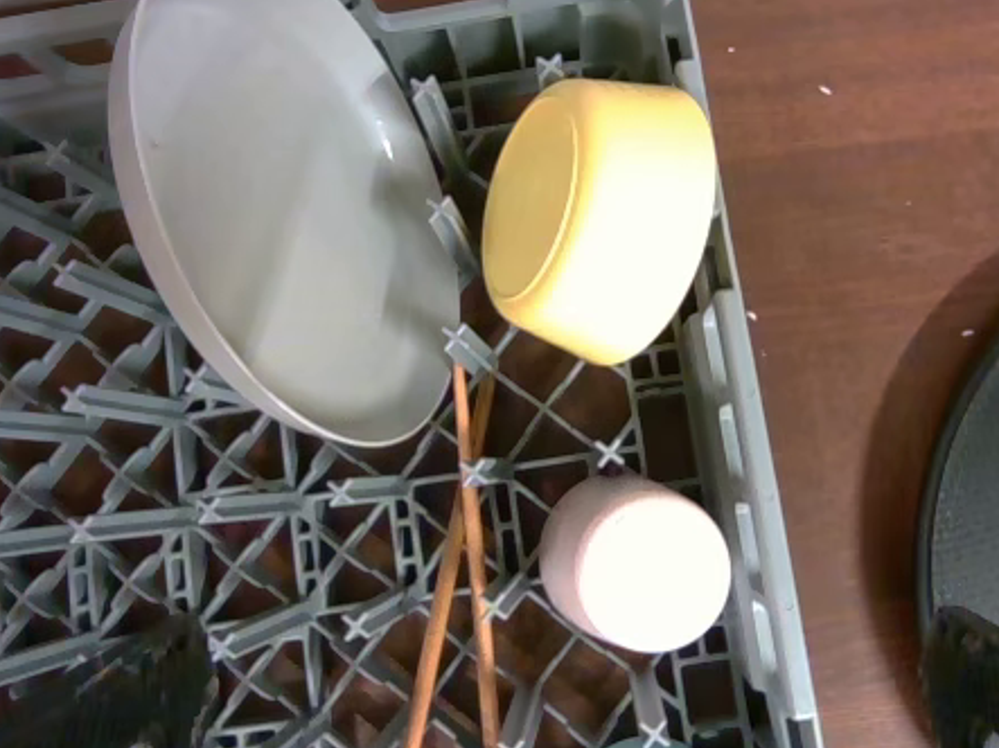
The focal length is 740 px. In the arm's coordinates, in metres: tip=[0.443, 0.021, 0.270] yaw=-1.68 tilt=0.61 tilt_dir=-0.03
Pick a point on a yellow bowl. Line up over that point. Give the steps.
Yellow bowl: at (605, 210)
Spot straight below the gripper: (593, 554)
Gap right in the picture ≈ 0.005 m
Gap up in the picture ≈ 0.119 m
Picture right, in the arm's axes = (cos(yaw), sin(yaw)) = (cos(-1.68), sin(-1.68)) = (-0.109, -0.994)
Picture up, in the arm's axes = (-sin(yaw), cos(yaw)) = (0.994, -0.109)
Move = gap right * picture right + gap up * picture up = 0.005 * (-0.109, -0.994) + 0.119 * (0.994, -0.109) = (0.118, -0.018) m
New position = tip + move = (0.443, 0.021) + (0.118, -0.018) = (0.561, 0.003) m
Distance to move = sqrt(0.118^2 + (-0.018)^2) = 0.119 m
Lined up to begin with (within 0.02 m)? 0.119 >= 0.02, so no
